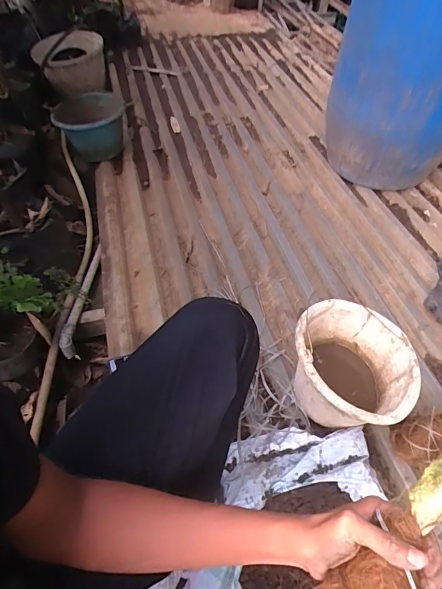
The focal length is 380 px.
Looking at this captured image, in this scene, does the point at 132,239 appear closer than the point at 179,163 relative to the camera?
Yes

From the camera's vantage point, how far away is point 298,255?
111.0 centimetres

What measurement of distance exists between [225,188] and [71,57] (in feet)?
2.532

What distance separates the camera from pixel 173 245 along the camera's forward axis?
1145 millimetres

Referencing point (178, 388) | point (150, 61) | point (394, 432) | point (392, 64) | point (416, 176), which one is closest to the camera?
point (178, 388)

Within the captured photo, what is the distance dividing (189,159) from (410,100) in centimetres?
72.8

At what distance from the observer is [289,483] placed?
663 millimetres

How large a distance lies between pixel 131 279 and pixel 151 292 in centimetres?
8.4

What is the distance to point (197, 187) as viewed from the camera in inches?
51.60

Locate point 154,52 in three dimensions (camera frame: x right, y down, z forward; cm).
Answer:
(-33.8, -122.5, 193.4)

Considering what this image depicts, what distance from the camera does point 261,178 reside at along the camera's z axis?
131.1 centimetres

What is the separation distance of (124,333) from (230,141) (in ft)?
3.184

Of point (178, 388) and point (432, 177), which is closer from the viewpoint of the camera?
point (178, 388)

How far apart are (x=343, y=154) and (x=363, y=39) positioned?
1.056ft

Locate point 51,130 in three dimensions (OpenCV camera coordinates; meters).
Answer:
(-0.638, -0.616, 1.440)

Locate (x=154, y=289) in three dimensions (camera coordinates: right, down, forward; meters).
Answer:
(-0.174, -0.014, 1.003)

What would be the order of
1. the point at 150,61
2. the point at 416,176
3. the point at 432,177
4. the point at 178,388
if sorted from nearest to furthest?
the point at 178,388
the point at 416,176
the point at 432,177
the point at 150,61

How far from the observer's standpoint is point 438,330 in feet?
3.187

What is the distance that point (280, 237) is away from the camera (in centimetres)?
116.6

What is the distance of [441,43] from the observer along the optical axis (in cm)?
97.8

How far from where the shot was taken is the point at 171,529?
37.6 cm

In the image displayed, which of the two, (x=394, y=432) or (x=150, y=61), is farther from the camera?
(x=150, y=61)

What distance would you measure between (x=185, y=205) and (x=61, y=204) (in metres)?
0.420
